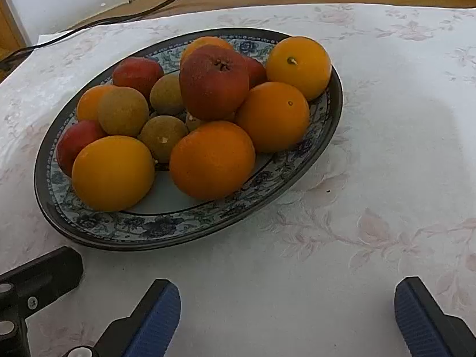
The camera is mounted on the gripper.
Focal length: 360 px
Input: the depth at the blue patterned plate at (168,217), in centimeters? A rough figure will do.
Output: 15 cm
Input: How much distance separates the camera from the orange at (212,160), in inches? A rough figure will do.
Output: 5 in
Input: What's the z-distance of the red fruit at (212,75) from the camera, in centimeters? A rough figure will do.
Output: 13 cm
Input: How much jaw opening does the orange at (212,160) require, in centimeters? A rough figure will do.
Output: 4 cm
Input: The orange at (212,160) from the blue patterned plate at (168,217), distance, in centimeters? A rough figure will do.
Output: 4 cm
